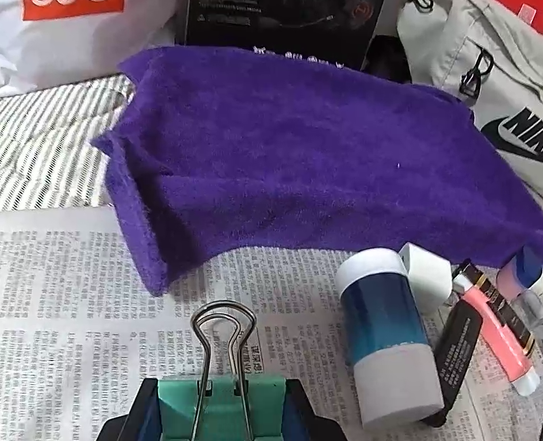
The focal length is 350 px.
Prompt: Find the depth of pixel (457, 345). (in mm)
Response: roughly 160 mm

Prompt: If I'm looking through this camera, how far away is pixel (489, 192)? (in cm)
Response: roughly 30.6 cm

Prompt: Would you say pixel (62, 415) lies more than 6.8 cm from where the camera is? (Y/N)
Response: Y

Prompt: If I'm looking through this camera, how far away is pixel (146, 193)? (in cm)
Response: roughly 14.1 cm

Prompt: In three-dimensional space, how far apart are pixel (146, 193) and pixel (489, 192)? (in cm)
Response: roughly 31.8 cm

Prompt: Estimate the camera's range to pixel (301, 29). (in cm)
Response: roughly 35.7 cm

